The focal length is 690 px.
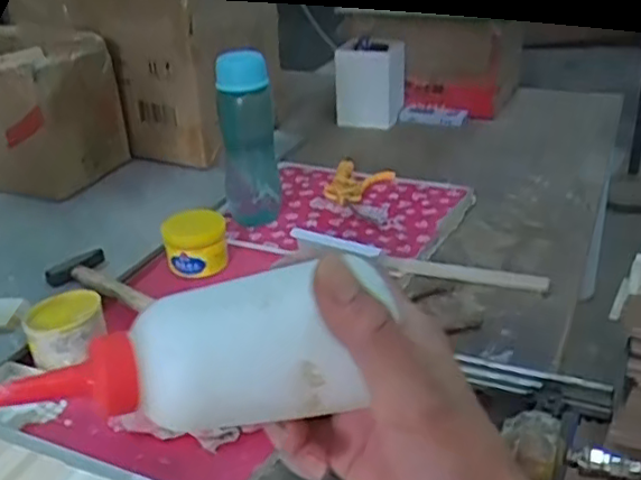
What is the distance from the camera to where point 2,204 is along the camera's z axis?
1.043m

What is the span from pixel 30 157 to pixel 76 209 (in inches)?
5.01

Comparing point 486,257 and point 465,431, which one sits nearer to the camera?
point 465,431

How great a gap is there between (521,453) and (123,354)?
36.6 centimetres

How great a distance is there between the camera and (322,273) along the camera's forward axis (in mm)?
241

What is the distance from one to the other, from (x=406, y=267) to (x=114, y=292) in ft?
1.177

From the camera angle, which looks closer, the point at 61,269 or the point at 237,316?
the point at 237,316

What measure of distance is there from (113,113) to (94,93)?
7.1 cm

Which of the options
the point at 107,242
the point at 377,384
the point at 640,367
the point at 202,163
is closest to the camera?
the point at 377,384

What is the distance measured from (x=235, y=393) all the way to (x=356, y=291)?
0.190 ft

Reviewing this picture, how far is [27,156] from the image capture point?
1.099 meters

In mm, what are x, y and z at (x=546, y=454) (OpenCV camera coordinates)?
(168, 160, 510)

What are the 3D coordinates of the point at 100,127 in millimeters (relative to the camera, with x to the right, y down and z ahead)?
(-382, -195, 1190)

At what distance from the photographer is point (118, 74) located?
4.090ft

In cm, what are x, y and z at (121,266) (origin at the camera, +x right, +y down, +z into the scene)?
(-27.4, 3.6, 94.5)

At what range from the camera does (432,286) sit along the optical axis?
2.713 ft

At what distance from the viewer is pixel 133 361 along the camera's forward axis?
246 millimetres

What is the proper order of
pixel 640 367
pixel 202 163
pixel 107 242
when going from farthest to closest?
pixel 202 163
pixel 107 242
pixel 640 367

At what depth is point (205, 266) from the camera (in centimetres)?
88.5

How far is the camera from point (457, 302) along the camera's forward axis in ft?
2.614

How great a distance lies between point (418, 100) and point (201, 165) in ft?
2.344

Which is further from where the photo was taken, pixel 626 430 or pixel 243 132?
pixel 243 132

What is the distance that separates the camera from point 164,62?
1.210 metres
